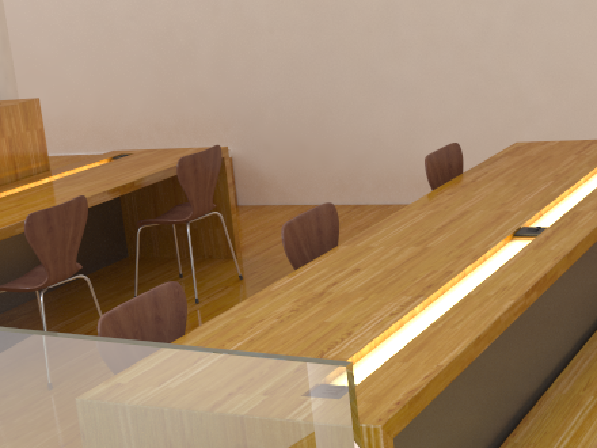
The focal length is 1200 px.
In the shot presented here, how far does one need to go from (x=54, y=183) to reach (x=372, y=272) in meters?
2.70

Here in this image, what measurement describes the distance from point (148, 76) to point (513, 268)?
501 cm

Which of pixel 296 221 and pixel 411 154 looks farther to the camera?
pixel 411 154

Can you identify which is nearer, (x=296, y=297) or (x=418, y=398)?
(x=418, y=398)

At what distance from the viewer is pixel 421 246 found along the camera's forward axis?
376 centimetres

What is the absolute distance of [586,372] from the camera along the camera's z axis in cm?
341

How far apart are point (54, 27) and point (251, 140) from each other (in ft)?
5.55

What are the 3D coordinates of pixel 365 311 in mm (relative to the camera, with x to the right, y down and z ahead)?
(174, 228, 3141)

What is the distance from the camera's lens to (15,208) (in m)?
5.26

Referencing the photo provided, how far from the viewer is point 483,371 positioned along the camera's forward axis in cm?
292

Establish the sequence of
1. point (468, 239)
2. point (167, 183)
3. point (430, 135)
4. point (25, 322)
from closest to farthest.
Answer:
1. point (468, 239)
2. point (25, 322)
3. point (167, 183)
4. point (430, 135)

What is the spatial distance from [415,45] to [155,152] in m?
1.72

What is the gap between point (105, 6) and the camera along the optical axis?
26.4 feet

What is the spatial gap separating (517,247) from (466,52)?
3.43m

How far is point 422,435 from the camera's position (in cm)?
259

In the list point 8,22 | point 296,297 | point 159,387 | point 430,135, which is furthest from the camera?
point 8,22

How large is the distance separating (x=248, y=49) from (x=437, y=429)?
5.22 m

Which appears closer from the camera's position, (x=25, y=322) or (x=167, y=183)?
(x=25, y=322)

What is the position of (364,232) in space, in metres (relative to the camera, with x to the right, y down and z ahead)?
(0.22, 0.03, 4.03)

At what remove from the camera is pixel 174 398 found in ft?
8.18

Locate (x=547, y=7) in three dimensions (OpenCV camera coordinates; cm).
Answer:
(136, -119, 666)

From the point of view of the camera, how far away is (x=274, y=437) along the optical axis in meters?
2.37

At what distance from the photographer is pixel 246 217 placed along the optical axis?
748cm
